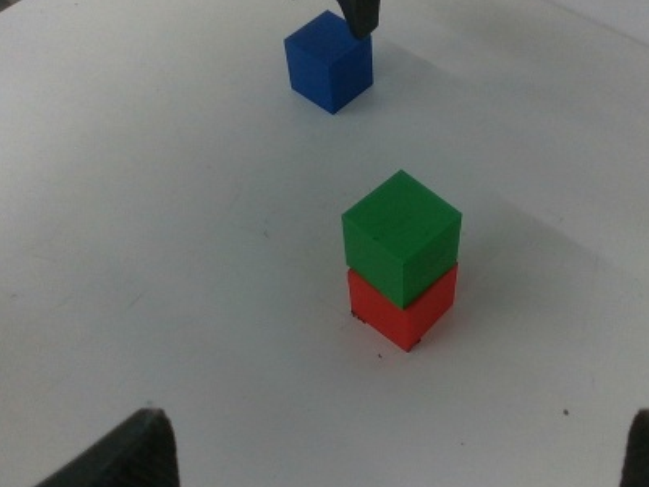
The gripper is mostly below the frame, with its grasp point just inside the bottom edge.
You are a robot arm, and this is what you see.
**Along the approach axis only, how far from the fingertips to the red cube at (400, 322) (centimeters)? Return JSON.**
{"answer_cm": 30.9}

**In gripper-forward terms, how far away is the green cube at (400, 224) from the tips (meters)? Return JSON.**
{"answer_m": 0.284}

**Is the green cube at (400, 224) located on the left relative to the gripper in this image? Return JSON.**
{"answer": false}

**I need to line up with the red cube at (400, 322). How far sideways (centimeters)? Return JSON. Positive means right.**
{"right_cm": 1.7}

